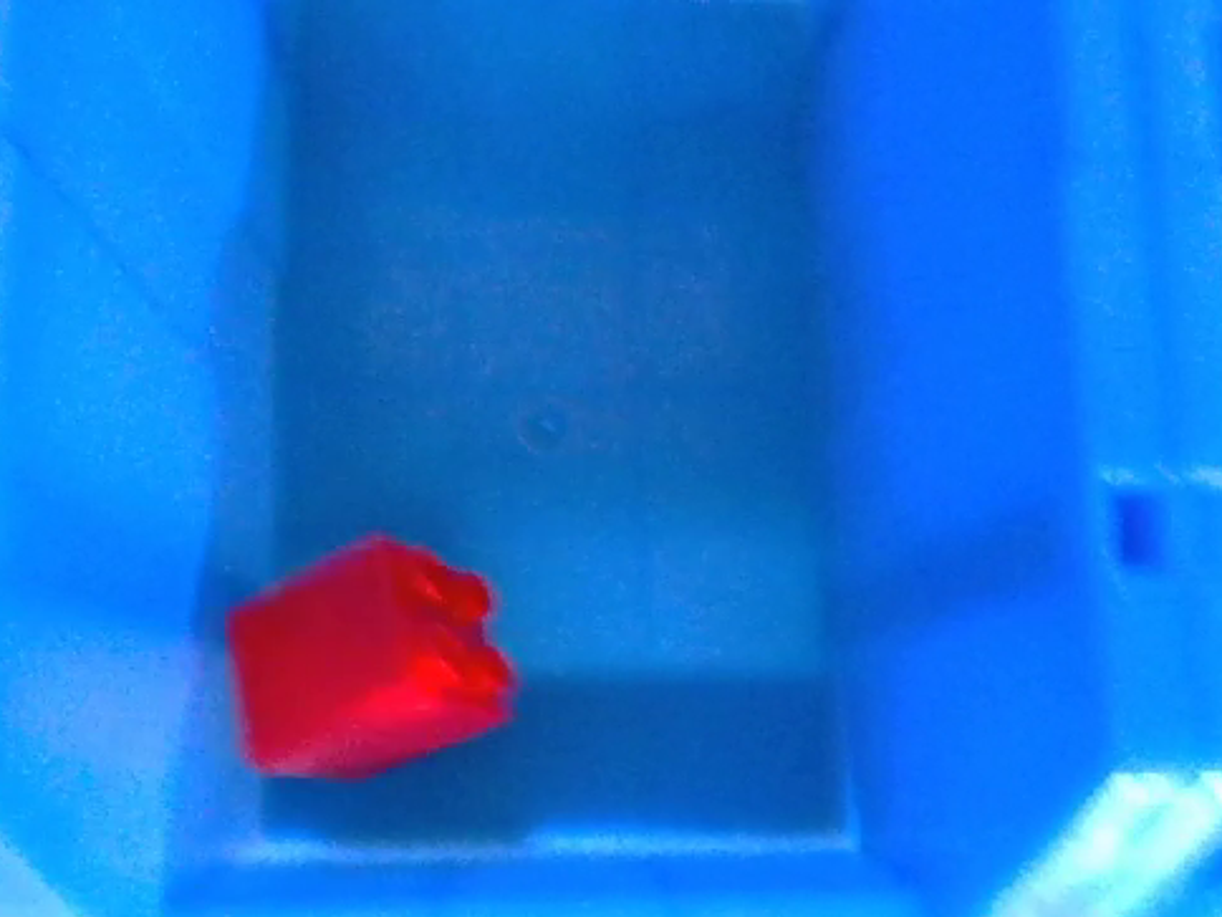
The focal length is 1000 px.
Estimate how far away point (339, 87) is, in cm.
23.5
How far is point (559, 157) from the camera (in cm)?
23.7
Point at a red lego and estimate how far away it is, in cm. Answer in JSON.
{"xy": [369, 658], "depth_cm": 17.3}
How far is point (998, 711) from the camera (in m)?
0.146
